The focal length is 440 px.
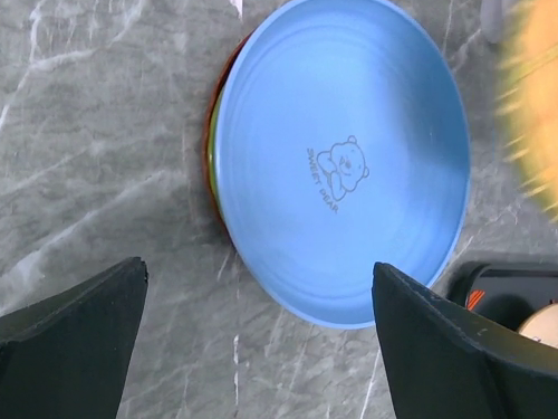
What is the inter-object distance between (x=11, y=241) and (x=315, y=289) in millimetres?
164

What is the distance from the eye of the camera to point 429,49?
29.0cm

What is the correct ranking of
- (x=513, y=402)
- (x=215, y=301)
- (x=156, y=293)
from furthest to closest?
(x=215, y=301)
(x=156, y=293)
(x=513, y=402)

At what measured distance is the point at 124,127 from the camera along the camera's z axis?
0.737ft

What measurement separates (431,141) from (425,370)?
0.819ft

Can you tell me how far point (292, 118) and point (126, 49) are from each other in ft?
0.321

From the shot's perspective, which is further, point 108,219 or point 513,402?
point 108,219

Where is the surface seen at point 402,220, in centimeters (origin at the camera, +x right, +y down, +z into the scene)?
(8.7, 0.8, 30.9)

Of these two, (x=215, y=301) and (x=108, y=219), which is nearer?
(x=108, y=219)

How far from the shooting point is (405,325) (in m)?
0.110

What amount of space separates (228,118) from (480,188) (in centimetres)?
29.0

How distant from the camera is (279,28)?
0.239 metres

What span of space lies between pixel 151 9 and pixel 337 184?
5.77 inches

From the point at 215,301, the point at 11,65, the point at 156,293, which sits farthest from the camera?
the point at 215,301

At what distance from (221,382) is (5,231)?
0.478 ft

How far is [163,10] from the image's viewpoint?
235mm

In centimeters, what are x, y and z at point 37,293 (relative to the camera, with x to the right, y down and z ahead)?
(-11.4, 3.9, 20.3)

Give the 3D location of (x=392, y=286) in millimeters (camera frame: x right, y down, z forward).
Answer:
(32, 22, 124)

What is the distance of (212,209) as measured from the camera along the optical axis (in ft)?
0.835

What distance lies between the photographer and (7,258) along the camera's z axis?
0.196 metres

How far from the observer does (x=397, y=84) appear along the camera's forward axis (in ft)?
0.986

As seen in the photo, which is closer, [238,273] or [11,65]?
[11,65]

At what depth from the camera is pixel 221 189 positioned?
21.5 cm
